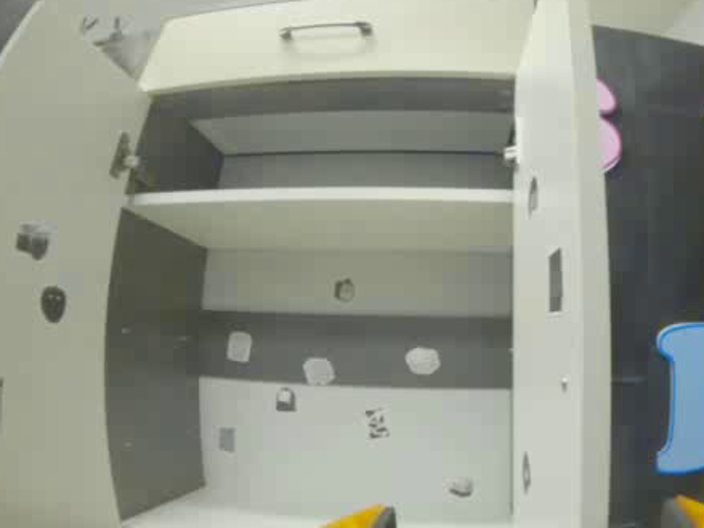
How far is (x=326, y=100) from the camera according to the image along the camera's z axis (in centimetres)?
64.7

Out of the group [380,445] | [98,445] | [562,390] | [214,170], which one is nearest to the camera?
[562,390]

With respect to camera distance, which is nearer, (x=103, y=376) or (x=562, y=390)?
(x=562, y=390)

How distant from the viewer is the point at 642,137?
31.90 inches

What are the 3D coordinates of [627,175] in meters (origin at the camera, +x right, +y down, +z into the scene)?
(0.473, -0.186, 0.799)

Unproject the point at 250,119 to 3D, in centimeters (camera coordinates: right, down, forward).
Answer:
(-15.8, -23.2, 71.8)

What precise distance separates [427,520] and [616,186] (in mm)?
694

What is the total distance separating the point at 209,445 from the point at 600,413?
0.74m

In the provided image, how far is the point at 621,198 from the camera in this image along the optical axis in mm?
791

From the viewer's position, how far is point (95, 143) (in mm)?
532

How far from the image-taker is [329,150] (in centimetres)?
83.0

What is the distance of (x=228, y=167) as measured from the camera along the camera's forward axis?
875 millimetres

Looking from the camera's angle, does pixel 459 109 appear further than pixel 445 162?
No

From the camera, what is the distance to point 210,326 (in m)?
0.83

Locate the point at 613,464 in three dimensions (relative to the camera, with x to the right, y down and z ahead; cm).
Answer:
(42.1, 39.0, 72.5)

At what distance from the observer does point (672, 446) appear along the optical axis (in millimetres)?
706

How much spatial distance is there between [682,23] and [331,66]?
204.5 centimetres

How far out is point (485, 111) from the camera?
64.3 centimetres

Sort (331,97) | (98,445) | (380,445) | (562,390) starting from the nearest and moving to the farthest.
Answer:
(562,390) < (98,445) < (331,97) < (380,445)

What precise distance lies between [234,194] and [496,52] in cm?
35.9

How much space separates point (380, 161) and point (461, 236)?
0.22 m

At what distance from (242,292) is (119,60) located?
0.78m

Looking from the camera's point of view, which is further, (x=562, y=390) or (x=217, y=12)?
(x=217, y=12)
